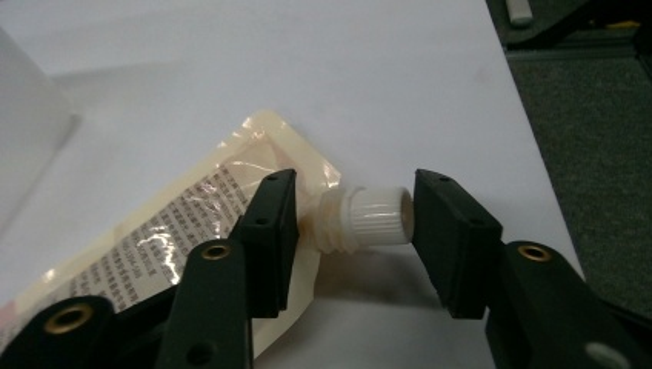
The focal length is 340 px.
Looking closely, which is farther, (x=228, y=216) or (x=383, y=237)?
(x=228, y=216)

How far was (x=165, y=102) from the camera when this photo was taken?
21.0 cm

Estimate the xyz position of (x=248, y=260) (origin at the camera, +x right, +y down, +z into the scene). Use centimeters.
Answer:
(-1.7, 1.7, 7.4)

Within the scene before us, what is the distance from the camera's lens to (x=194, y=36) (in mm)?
250

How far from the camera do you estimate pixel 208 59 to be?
0.227 meters

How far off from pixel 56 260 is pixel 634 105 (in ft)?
4.167

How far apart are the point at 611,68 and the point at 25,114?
4.445 feet

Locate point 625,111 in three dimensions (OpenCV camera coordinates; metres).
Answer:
(0.827, -0.201, 0.916)

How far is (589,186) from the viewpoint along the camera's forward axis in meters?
0.820

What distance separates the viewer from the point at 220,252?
71mm

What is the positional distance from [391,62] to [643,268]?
33.67 inches

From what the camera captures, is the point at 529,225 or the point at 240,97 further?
the point at 240,97

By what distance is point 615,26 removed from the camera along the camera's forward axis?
1.043 m

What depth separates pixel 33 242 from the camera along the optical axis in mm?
166

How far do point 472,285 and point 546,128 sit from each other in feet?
3.484

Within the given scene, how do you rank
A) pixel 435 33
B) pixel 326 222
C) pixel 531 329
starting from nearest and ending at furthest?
pixel 531 329
pixel 326 222
pixel 435 33

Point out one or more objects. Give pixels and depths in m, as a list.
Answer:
- pouch (162, 239): 0.135 m

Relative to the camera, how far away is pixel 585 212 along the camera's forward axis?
78.9cm
